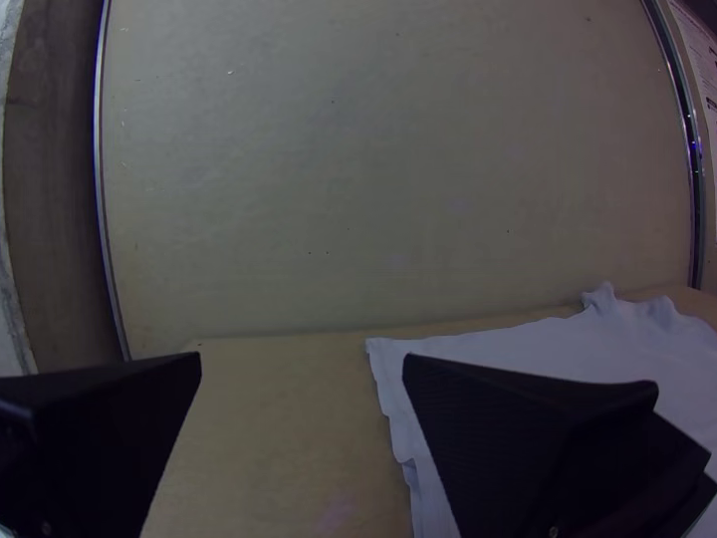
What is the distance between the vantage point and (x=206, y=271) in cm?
55.4

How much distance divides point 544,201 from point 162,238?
27.90 inches

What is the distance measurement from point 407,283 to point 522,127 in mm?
371

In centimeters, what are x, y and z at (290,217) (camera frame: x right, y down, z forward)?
(-11.0, -8.4, 55.2)

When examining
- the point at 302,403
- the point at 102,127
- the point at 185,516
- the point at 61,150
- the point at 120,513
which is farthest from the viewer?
the point at 102,127

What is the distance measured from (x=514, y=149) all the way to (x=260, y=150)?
0.453 meters

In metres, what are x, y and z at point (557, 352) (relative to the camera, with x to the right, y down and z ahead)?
(0.281, 0.111, 0.412)

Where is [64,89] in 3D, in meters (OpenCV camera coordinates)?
(-0.525, -0.347, 0.394)

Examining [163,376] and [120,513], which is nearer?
[120,513]

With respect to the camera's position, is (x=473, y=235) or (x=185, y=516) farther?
(x=473, y=235)

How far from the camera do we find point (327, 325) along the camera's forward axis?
59.0 cm

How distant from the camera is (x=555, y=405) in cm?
5.0

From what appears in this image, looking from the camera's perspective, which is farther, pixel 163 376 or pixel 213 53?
pixel 213 53

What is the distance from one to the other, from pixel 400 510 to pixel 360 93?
568mm

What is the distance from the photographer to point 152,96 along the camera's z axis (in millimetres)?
484

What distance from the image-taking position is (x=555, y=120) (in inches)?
22.08

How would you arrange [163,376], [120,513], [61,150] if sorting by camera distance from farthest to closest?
[61,150], [163,376], [120,513]

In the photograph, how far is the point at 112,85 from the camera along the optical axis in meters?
0.466

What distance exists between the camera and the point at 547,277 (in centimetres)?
61.2

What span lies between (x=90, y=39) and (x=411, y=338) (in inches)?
33.94

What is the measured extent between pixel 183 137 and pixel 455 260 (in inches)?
20.39

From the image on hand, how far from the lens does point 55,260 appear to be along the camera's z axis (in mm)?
421

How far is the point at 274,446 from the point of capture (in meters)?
0.266
